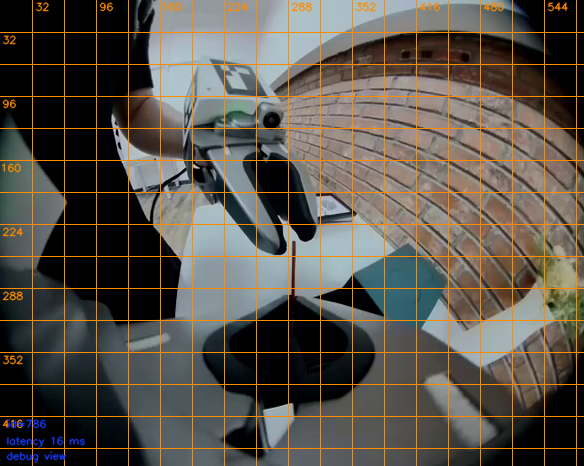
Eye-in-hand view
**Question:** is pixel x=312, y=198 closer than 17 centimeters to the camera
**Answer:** Yes.

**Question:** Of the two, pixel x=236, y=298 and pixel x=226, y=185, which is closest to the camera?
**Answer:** Pixel x=226, y=185.

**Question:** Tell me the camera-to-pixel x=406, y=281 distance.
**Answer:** 22.7 centimeters.

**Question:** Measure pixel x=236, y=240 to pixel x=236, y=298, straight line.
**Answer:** 15.4 centimeters.

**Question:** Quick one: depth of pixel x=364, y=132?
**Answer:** 43.1 centimeters.

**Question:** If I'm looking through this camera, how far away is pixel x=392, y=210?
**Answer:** 40.3 centimeters.

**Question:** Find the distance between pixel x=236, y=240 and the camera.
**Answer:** 34.1 centimeters.

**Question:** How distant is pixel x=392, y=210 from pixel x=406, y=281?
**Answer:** 26.4 centimeters.

